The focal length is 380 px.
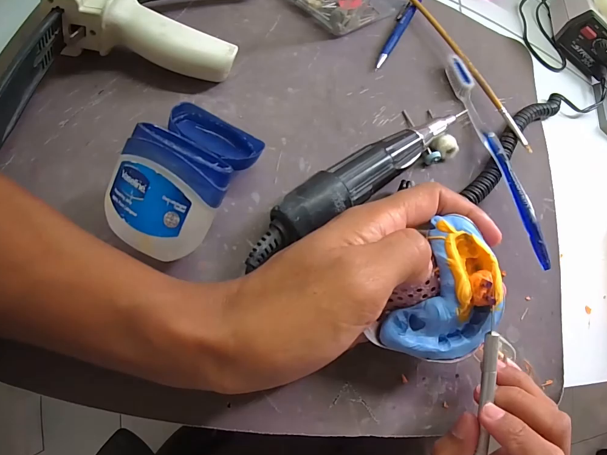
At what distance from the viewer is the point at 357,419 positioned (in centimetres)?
18.2

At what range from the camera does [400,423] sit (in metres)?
0.186

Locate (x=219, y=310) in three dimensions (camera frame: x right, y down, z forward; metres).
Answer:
(-0.030, 0.028, 0.127)

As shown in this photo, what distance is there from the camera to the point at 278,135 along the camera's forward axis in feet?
0.741

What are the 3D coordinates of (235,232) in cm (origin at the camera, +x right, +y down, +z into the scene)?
(-3.7, 0.2, 20.0)

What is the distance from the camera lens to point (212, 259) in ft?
0.633

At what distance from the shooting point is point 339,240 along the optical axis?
14.1cm

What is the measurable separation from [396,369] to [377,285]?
99mm

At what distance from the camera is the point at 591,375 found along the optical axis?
23.1 cm

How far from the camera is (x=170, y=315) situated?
0.406 ft

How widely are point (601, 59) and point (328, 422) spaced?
538mm

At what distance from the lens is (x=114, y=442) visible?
0.426m

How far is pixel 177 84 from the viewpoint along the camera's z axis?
0.726 ft

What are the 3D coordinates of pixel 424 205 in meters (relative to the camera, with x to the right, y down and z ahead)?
(0.055, -0.011, 0.167)
